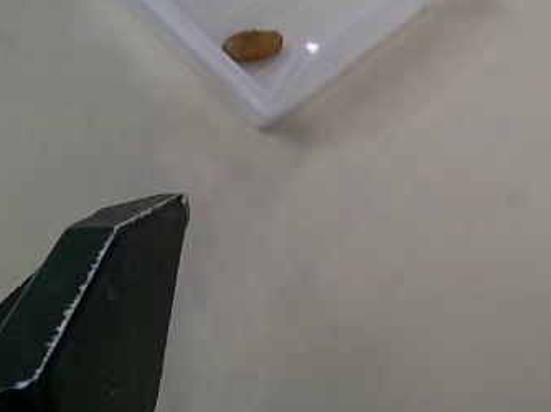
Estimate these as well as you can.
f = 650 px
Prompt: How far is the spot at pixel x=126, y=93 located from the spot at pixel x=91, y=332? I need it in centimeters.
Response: About 16.1 centimeters

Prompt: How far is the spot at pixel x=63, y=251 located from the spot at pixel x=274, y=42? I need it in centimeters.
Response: About 17.0 centimeters

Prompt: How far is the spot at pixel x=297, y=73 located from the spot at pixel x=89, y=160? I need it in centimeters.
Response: About 7.2 centimeters

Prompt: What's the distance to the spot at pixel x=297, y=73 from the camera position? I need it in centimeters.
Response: About 21.7 centimeters

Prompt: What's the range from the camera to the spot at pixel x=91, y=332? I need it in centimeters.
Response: About 6.9 centimeters

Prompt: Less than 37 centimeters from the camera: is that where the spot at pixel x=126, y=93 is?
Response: Yes

